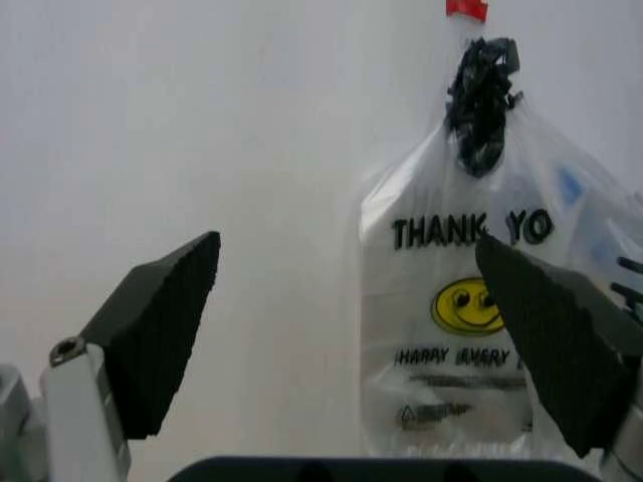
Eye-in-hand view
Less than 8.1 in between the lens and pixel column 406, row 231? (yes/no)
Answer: No.
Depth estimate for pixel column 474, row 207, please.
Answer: 45.4 cm.
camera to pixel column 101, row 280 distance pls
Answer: 46.1 cm.
